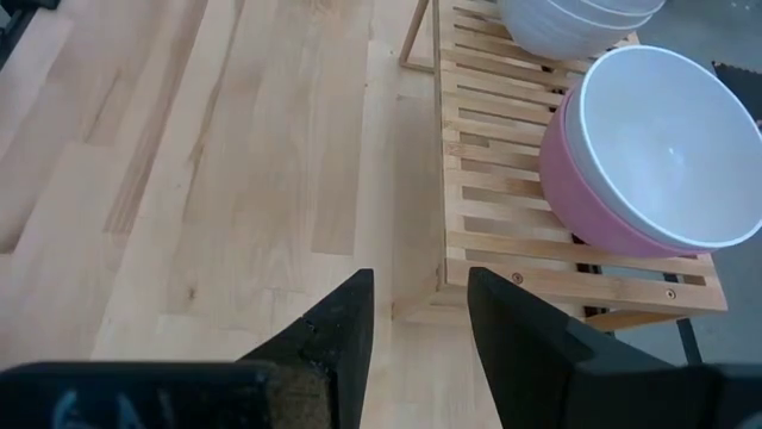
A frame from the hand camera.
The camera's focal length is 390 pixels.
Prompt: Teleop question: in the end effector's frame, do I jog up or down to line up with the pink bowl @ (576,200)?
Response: down

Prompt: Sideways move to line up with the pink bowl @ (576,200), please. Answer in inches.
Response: 4.7in to the right

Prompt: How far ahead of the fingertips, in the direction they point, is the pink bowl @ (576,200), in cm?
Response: roughly 14.9cm

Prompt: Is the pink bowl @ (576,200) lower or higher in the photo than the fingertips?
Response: higher

